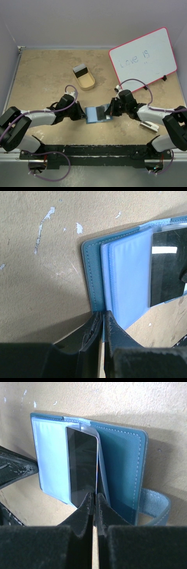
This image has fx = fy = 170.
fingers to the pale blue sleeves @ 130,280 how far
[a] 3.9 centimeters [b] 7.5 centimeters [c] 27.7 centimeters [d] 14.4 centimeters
a
